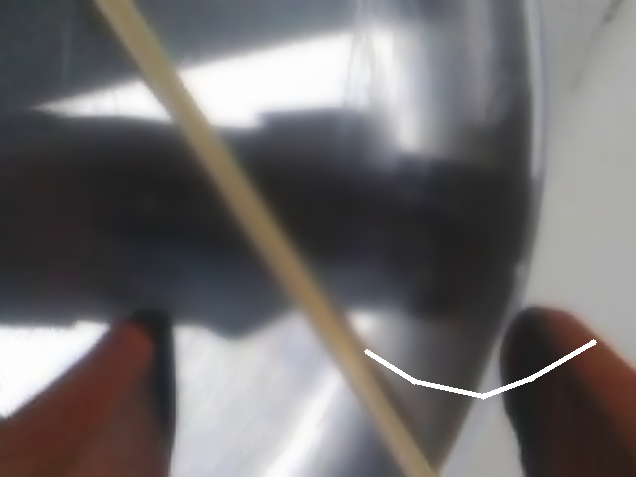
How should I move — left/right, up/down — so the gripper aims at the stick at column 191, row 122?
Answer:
Left 28mm, up 30mm
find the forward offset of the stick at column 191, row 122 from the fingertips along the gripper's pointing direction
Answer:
30mm
